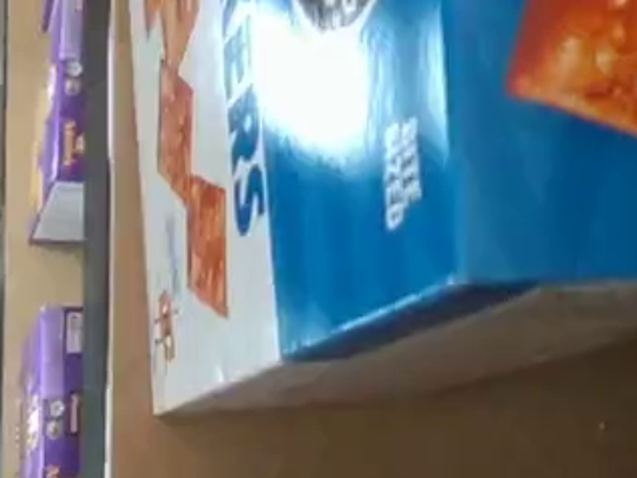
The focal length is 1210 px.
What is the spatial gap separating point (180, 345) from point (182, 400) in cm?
1.3

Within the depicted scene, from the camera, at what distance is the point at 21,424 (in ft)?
2.810

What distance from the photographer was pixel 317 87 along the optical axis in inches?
7.25

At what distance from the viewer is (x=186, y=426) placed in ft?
1.079

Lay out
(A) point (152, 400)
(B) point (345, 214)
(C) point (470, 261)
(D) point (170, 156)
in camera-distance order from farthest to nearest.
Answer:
(A) point (152, 400)
(D) point (170, 156)
(B) point (345, 214)
(C) point (470, 261)

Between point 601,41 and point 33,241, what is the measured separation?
2.873 ft

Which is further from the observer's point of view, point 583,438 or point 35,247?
point 35,247

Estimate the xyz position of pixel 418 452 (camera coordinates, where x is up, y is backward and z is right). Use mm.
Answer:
(-61, -345, 28)

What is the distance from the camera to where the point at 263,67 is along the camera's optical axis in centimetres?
21.2

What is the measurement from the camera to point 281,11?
20.2 cm

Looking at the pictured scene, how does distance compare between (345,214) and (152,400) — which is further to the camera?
(152,400)

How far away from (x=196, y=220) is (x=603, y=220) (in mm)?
145

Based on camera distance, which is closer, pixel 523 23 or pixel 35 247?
pixel 523 23

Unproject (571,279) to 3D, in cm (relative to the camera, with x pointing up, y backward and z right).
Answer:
(-0.4, -13.0, 2.7)

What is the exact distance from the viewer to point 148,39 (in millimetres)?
315

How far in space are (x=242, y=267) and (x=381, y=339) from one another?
5.4cm

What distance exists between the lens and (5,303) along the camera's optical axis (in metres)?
0.973

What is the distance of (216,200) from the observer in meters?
0.245

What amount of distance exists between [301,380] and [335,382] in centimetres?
1.6

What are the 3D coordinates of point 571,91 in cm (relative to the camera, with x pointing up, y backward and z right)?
(1.7, -13.4, 2.8)

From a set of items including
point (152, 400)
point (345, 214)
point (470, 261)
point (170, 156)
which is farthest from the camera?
point (152, 400)

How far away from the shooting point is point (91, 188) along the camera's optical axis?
15.39 inches
